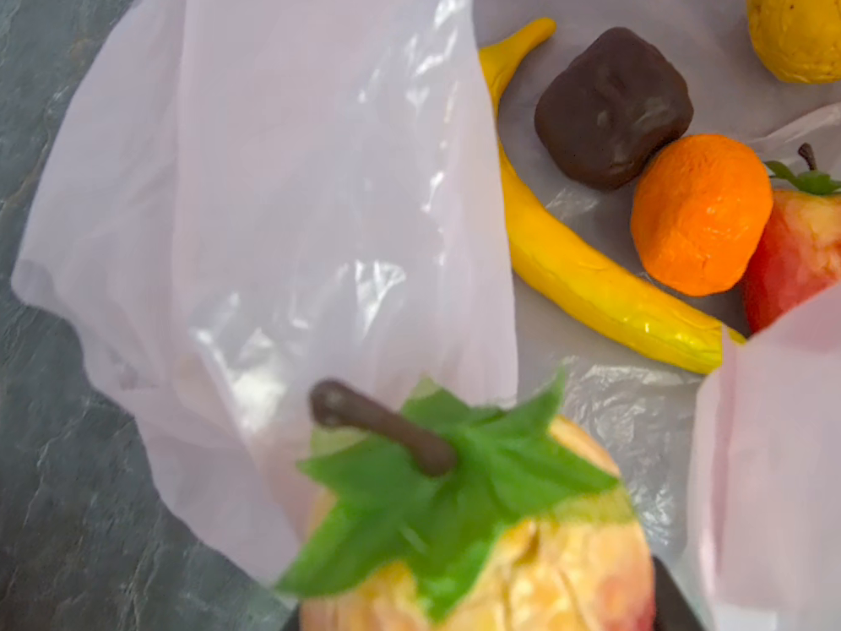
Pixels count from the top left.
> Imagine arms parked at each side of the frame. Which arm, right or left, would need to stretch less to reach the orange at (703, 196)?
right
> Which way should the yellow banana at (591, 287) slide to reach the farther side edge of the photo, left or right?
left
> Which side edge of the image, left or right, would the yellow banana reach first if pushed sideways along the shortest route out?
right
